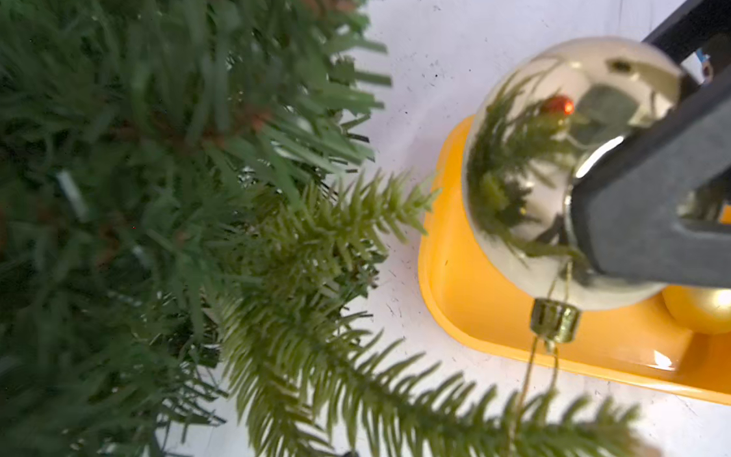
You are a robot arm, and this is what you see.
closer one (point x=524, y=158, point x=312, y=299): point x=524, y=158
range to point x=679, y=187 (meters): 0.066
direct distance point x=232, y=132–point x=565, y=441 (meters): 0.076
